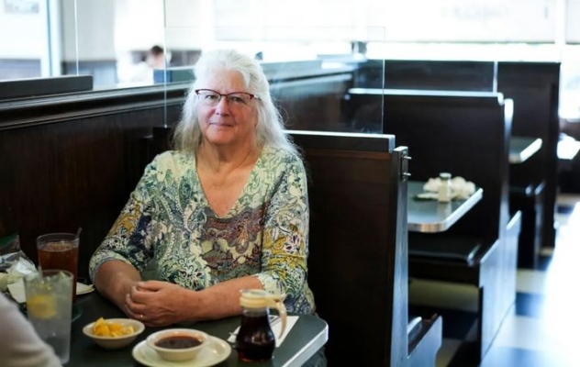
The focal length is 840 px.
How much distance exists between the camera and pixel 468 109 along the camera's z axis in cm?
408

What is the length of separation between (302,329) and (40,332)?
1.83 ft

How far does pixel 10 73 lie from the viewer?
4277mm

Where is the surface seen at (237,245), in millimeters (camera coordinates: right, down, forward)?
(-144, 169, 2297)

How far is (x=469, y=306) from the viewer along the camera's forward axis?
4395mm

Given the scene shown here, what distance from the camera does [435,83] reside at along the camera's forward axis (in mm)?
5125

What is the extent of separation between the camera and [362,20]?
5605mm

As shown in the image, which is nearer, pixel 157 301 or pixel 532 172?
pixel 157 301

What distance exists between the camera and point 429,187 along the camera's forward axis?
3791 millimetres

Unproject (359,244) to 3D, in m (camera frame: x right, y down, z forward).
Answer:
(0.21, 0.19, 2.58)

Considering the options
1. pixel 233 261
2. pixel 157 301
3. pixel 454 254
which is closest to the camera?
pixel 157 301

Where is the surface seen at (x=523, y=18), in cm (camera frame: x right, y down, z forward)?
(177, -125, 637)

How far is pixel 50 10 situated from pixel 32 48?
0.89ft

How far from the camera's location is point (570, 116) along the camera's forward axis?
296 inches

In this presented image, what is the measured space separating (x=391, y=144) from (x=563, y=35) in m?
4.65

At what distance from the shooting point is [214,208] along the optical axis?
232 centimetres

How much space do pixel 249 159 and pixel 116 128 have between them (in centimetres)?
55

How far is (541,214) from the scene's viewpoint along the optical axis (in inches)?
217

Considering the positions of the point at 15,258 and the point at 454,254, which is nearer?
the point at 15,258

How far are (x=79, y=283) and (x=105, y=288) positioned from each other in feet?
0.54

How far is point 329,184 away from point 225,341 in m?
0.96

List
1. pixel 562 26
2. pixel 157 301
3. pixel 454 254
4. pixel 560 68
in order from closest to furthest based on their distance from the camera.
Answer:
pixel 157 301, pixel 454 254, pixel 560 68, pixel 562 26
